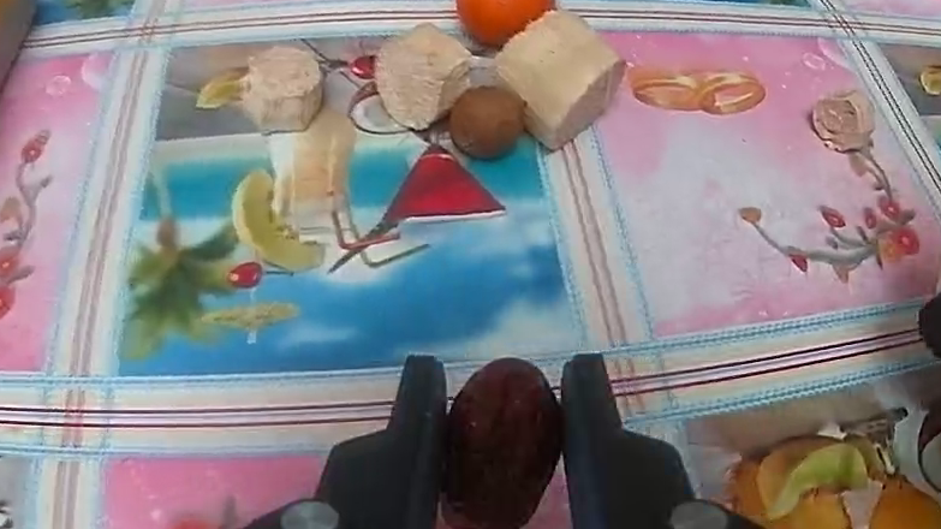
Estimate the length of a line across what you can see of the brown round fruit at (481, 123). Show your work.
Real size ~ 2.2 cm
Edges: (448, 123), (523, 123)
Apparent size = 523 - 448 = 75 px
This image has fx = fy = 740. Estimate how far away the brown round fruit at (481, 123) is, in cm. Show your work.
Depth = focal length * real size / apparent size = 740 * 2.2 / 75 = 21.7 cm
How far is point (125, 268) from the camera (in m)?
0.189
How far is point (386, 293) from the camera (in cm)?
19.5
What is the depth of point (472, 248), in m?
0.207
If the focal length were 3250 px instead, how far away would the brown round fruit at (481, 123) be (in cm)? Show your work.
Depth = focal length * real size / apparent size = 3250 * 2.2 / 75 = 95.3 cm
